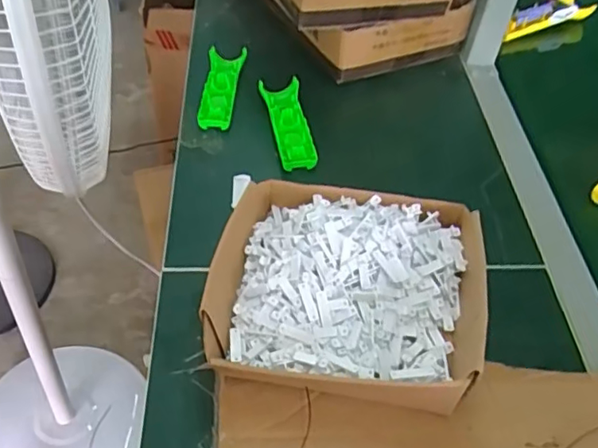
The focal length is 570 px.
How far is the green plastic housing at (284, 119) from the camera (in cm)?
74.1
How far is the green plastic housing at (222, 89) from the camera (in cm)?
79.1
